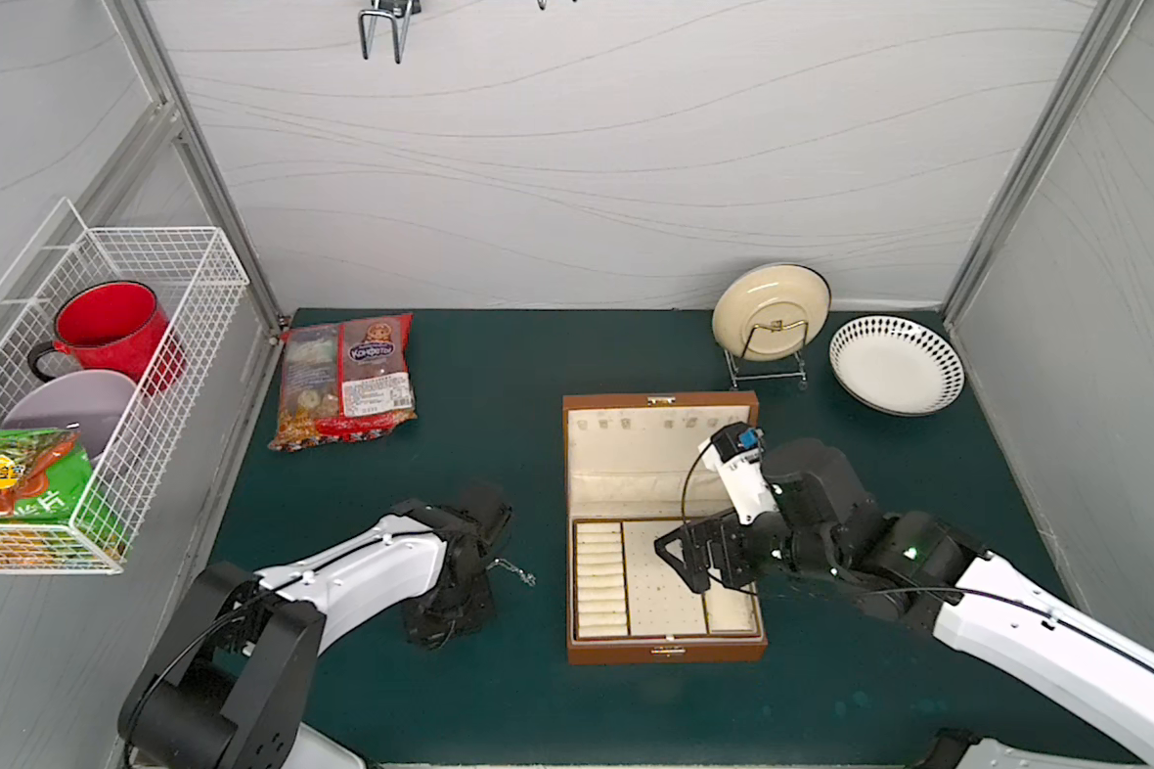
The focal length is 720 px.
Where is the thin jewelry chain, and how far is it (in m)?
(531, 580), 0.930 m
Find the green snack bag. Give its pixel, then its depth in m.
(31, 475), 0.542 m
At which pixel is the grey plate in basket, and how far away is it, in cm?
(101, 396), 63.9 cm
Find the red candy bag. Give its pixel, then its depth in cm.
(344, 380), 108.1 cm
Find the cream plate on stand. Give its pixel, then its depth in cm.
(768, 312), 103.0 cm
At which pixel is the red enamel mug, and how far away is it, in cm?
(117, 324), 66.6 cm
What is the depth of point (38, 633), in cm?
72.7
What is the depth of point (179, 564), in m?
0.997
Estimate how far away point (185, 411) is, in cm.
69.2
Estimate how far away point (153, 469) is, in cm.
63.8
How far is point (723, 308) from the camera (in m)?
1.051
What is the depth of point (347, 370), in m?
1.103
